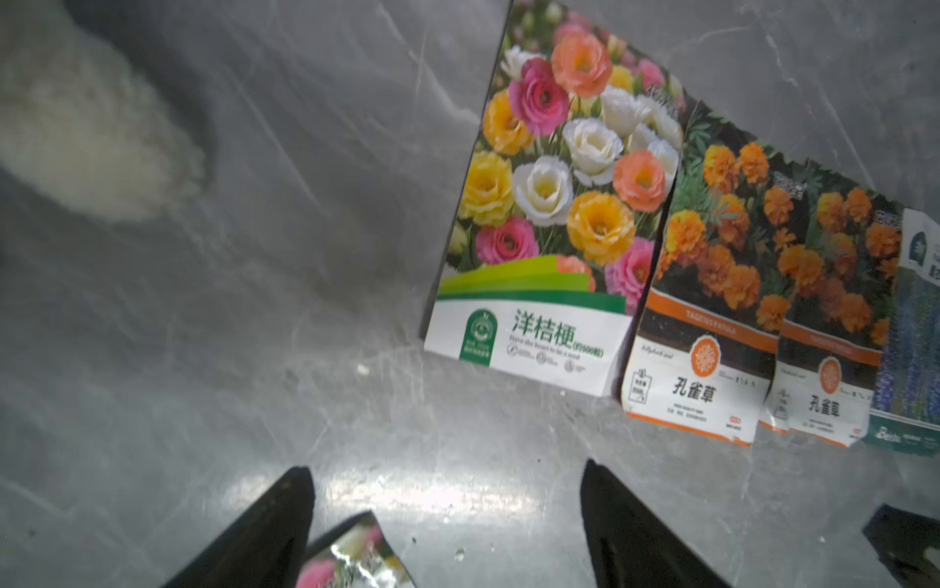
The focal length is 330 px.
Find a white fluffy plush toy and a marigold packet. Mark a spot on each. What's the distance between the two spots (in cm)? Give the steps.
White fluffy plush toy: at (93, 141), depth ≈ 10.3 cm
Marigold packet: at (700, 364), depth ≈ 20.6 cm
Offset in the image plane ≈ 28.2 cm
Depth offset = 20.6 − 10.3 = 10.3 cm
Total distance = √(offset in the image plane² + depth offset²) = √(28.2² + 10.3²) = 30.0 cm
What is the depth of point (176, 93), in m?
0.129
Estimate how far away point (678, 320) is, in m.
0.200
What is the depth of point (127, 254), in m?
0.127
